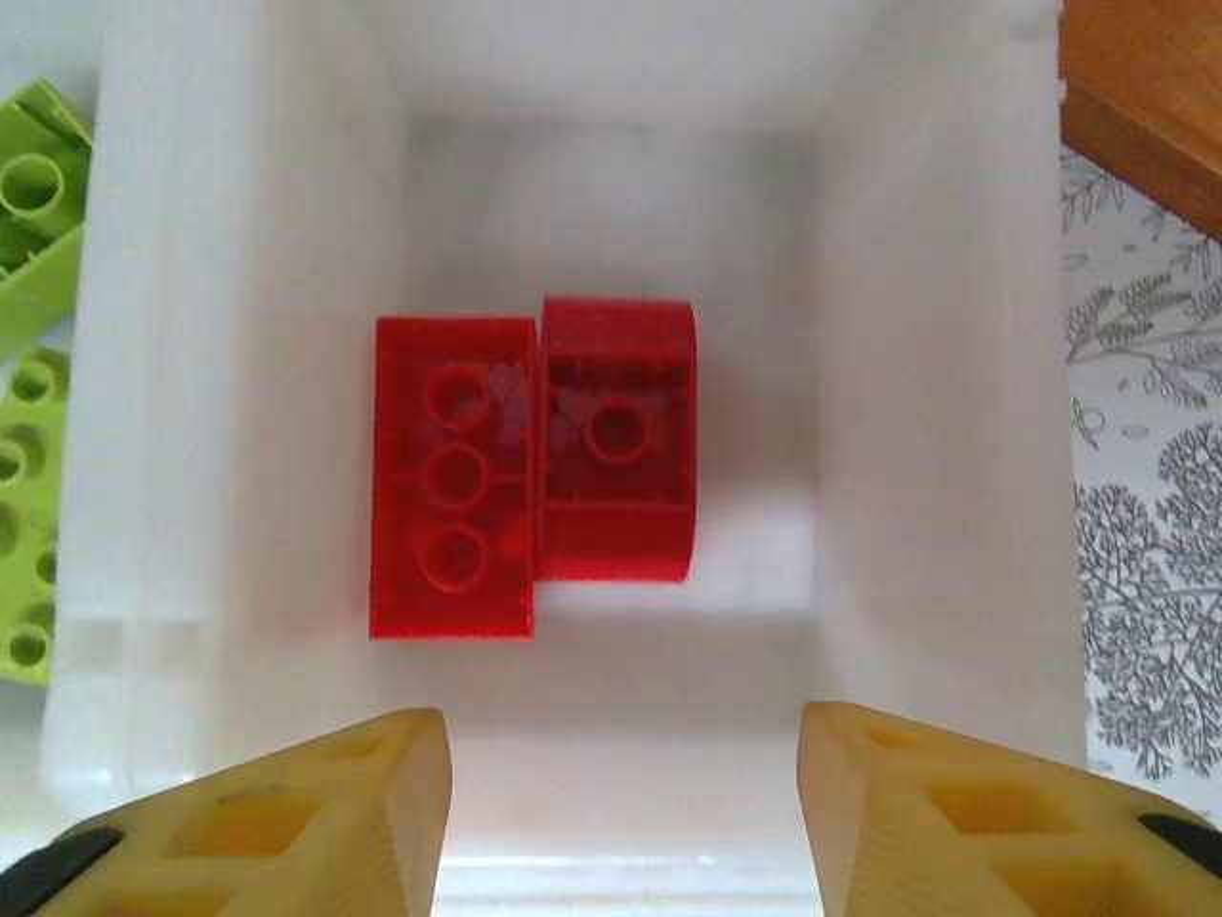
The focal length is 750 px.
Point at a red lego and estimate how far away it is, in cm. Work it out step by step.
Position in the image: (451, 568)
Opposite edges: (451, 636), (457, 319)
Size in pixels = sqrt((457 - 451)^2 + (636 - 319)^2) = 317 px
Physical size ≈ 6.3 cm
Distance from the camera = focal length * physical size / size in pixels = 750 * 6.3 / 317 = 14.9 cm
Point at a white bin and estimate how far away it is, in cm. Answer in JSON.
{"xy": [821, 170], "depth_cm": 17.7}
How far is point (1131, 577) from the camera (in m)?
0.178
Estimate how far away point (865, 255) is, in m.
0.149
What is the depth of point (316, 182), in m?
0.120
